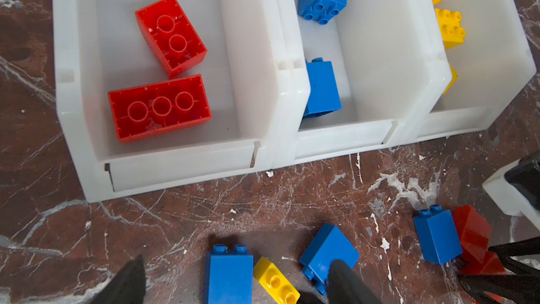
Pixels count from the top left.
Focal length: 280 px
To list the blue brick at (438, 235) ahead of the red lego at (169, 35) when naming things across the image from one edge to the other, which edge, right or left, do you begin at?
right
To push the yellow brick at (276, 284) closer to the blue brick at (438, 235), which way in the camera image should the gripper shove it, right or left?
right
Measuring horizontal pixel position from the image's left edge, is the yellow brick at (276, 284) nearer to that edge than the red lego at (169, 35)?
no
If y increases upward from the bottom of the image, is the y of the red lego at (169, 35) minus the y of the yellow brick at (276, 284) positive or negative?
positive
